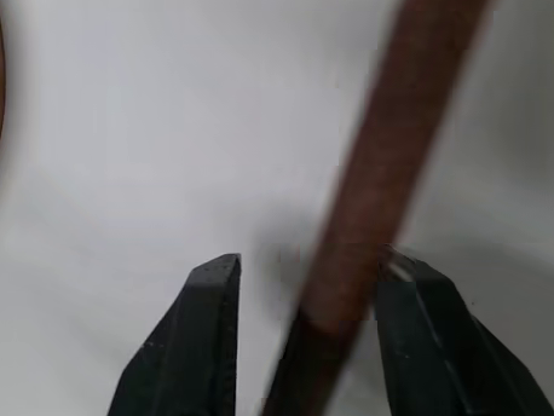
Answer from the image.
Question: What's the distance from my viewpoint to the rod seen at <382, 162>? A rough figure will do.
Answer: It's 0.08 m away.

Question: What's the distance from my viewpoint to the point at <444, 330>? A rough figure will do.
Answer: It's 0.07 m away.

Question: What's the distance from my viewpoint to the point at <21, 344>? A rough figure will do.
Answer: It's 0.14 m away.

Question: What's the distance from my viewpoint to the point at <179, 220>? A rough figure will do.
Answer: It's 0.12 m away.

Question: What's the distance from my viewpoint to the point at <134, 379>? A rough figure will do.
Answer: It's 0.06 m away.

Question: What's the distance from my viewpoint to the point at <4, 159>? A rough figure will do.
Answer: It's 0.13 m away.

